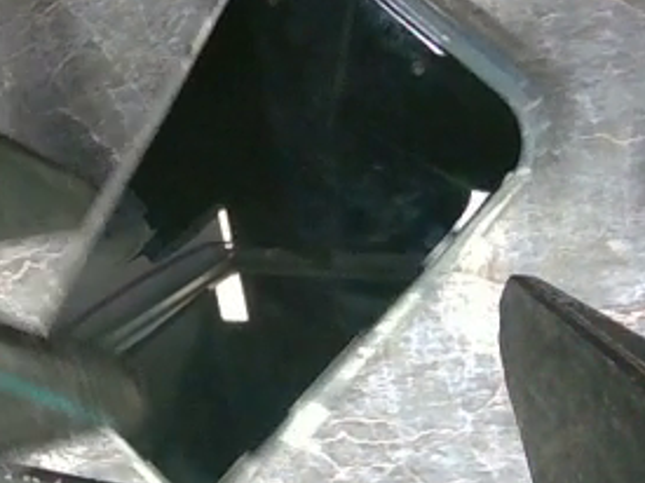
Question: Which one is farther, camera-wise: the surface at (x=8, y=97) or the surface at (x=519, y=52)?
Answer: The surface at (x=8, y=97)

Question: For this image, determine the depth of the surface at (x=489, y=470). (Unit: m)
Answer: 0.217 meters

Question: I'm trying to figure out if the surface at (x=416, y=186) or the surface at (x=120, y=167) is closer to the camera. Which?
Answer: The surface at (x=416, y=186)

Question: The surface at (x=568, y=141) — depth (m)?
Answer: 0.183 meters

